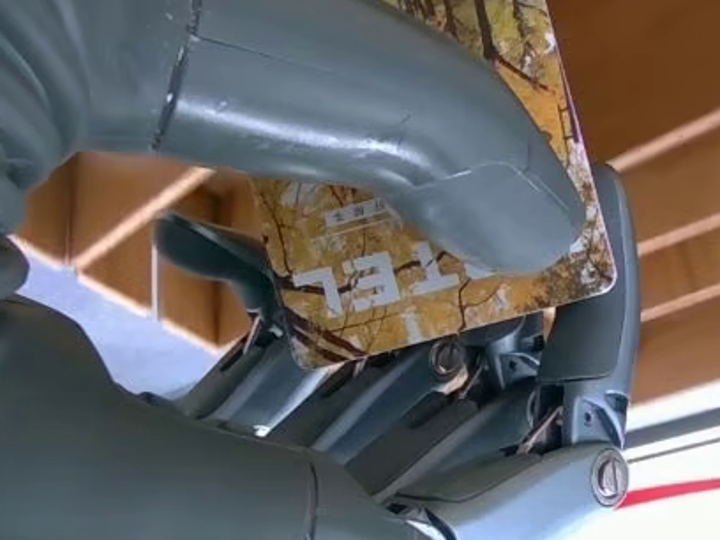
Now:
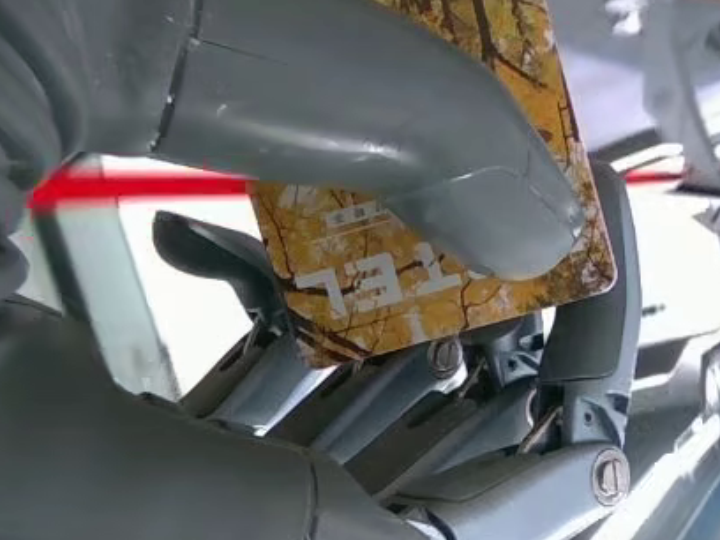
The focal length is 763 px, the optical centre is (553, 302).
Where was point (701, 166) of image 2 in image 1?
out of view
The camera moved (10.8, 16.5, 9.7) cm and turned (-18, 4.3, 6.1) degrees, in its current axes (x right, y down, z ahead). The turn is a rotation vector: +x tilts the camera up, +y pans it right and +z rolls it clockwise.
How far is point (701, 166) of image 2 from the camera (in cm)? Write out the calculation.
In image 1: out of view, so can't triangulate
Depth ≈ 325.2 cm
